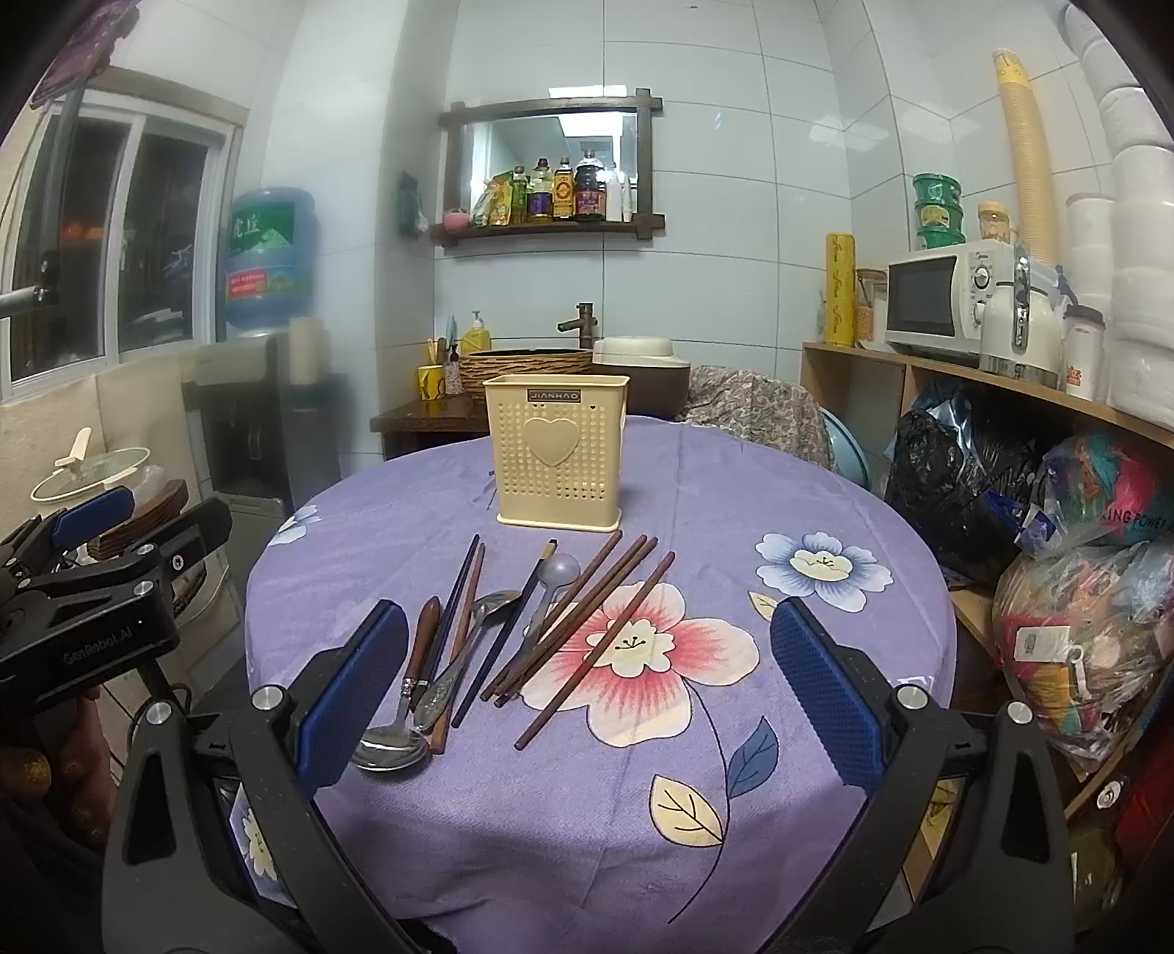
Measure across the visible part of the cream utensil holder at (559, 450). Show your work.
Physical size ≈ 13.1 cm
Opposite edges: (493, 451), (621, 453)
Size in the image = √((621 − 493)² + (453 − 451)²) = 128 px
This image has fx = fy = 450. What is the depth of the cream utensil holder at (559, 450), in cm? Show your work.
Distance from the camera = focal length × physical size / size in the image = 450 × 13.1 / 128 = 46.1 cm
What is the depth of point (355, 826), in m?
0.146
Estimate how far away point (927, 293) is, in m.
0.768
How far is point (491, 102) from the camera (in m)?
1.184
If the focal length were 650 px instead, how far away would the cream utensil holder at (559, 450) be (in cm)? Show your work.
Distance from the camera = focal length × physical size / size in the image = 650 × 13.1 / 128 = 66.5 cm
